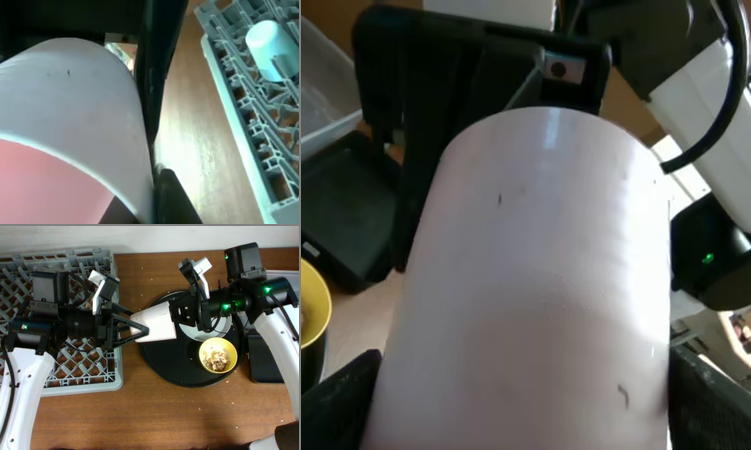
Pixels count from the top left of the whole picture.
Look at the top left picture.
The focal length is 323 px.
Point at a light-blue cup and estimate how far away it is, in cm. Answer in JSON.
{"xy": [275, 51], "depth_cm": 50.5}
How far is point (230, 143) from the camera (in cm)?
55.8
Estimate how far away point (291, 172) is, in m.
0.430
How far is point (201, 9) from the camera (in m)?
0.738
